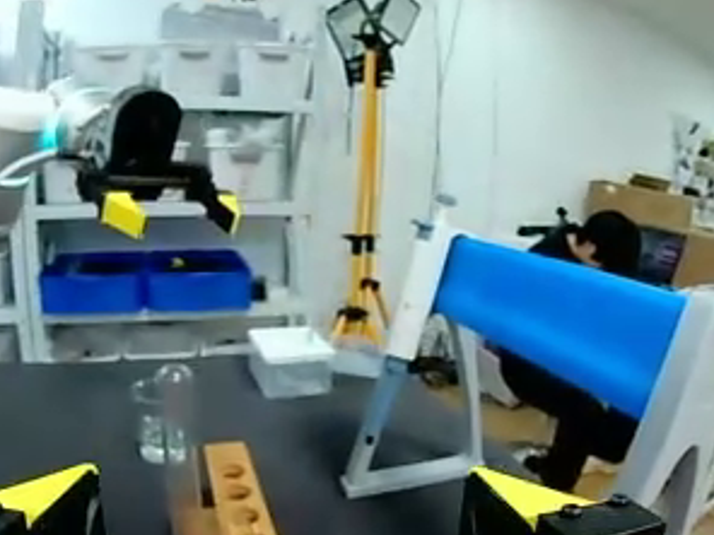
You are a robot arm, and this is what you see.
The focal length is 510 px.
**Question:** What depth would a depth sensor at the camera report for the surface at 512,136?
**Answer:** about 3.0 meters

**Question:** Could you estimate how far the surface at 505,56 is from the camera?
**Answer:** about 2.9 meters

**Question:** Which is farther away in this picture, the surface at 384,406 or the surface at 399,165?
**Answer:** the surface at 399,165

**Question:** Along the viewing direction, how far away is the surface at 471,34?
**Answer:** about 2.8 meters

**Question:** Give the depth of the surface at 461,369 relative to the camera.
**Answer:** about 0.5 meters

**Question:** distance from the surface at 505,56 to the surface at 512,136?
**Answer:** about 0.5 meters

